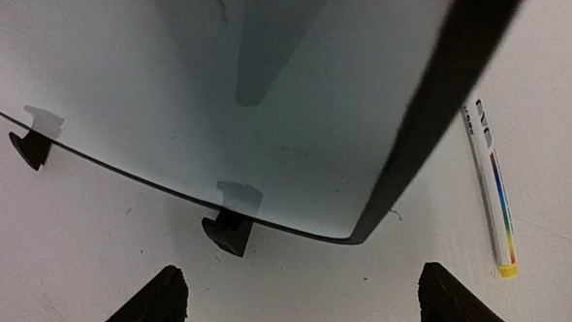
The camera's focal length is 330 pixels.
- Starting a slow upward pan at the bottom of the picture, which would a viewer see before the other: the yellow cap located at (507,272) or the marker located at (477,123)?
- The yellow cap
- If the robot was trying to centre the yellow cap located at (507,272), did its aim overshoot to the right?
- No
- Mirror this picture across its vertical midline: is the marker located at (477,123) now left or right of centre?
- Left
